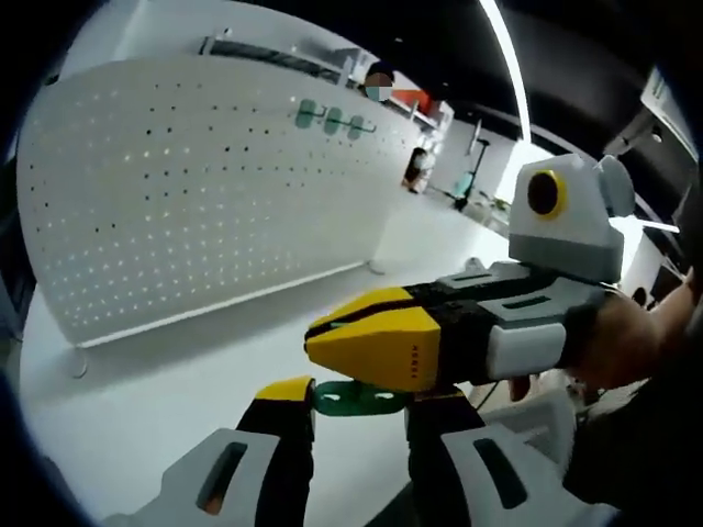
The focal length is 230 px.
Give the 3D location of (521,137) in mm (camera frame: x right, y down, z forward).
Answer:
(3773, -2973, 3680)

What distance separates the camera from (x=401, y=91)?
3186 mm

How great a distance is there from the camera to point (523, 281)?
0.327 ft

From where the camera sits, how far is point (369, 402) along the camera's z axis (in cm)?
8.8

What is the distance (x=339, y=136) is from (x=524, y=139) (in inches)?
222.26

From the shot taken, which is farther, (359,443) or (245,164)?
(245,164)

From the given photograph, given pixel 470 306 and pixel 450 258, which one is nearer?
pixel 470 306

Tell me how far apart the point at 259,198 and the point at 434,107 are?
16.360 ft

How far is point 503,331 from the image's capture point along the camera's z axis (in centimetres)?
6.2

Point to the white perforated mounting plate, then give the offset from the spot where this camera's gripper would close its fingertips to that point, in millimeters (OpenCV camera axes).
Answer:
(198, 187), offset (-188, -149, 100)

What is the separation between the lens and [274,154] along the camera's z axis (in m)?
0.275

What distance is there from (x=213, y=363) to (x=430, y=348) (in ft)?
1.020

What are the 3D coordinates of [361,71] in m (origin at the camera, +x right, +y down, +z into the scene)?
(0.078, -2.312, 2.025)

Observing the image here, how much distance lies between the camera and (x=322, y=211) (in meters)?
0.403

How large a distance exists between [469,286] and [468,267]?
761 millimetres

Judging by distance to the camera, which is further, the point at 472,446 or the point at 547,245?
the point at 547,245

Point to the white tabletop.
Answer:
[165, 395]

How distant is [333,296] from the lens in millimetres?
464

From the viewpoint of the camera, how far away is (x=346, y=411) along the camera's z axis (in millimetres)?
88
